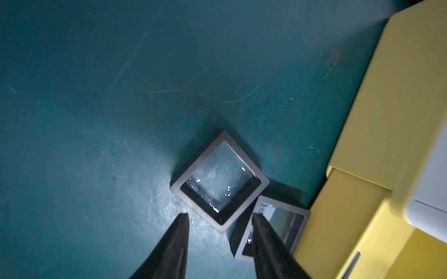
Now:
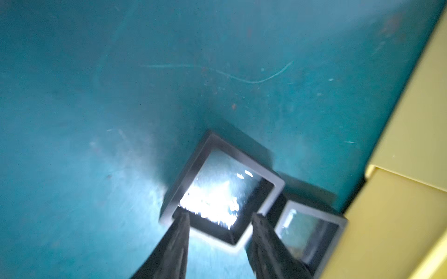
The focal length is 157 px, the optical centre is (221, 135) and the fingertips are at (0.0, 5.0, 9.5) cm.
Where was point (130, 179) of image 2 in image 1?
[131, 180]
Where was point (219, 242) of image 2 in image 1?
[210, 219]
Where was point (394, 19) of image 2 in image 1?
[338, 52]
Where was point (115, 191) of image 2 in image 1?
[119, 190]
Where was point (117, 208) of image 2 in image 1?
[121, 205]
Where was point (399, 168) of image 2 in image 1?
[348, 167]
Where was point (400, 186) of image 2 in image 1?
[349, 182]
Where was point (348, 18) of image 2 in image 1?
[301, 52]
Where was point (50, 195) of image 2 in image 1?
[66, 194]
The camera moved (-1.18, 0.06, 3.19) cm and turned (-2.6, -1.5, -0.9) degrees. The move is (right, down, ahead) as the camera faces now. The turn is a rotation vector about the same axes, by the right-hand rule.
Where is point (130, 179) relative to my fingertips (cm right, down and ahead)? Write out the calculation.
Match in image 1: (131, 180)
Lens distortion: small
Without the rotation = (131, 180) rotated by (2.6, 1.5, 0.9) degrees = (137, 170)
Parallax in y = 170 − 179 = -9 px, too small to triangulate
Depth by eye ≈ 11.5 cm
Right of the camera ≈ -6.7 cm
Down from the camera ≈ 3.0 cm
From the fingertips = (right, down, depth) − fingertips = (-6.7, 3.0, 11.5) − (0.0, 5.0, 9.5) = (-6.7, -2.0, 2.0) cm
If I closed now, would that point be between the fingertips? no
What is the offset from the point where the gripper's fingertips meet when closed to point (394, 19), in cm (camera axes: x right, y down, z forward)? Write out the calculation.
Match in image 1: (338, 52)
Lens distortion: small
Without the rotation = (338, 52) rotated by (2.6, 1.5, 0.9) degrees = (349, 43)
Parallax in x = 349 − 394 = -45 px
Pixels from centre = 349 − 221 = 128 px
Depth = (focal length × move right − pixels from centre × move ahead) / parallax = (157 × (-1.18) − 128 × 3.19) / (-45) = (-185.26 − 408.32) / (-45) = -593.58 / (-45) = 13.2 cm
Right of the camera ≈ 14.7 cm
Down from the camera ≈ -9.2 cm
From the fingertips = (right, down, depth) − fingertips = (14.7, -9.2, 13.2) − (0.0, 5.0, 9.5) = (14.7, -14.2, 3.7) cm
If I closed now, would that point be between the fingertips? no
